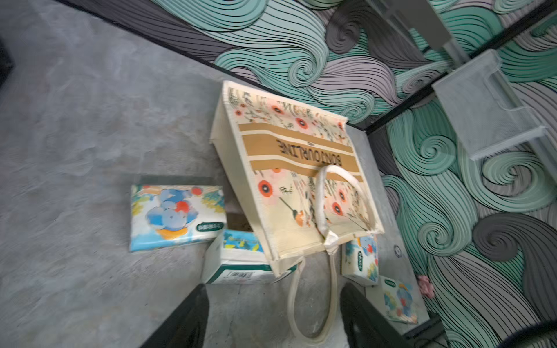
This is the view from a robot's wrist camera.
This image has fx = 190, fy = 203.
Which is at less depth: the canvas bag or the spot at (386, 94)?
The canvas bag is in front.

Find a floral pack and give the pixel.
(177, 217)

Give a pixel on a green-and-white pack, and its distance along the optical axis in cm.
(238, 264), 29.6 centimeters

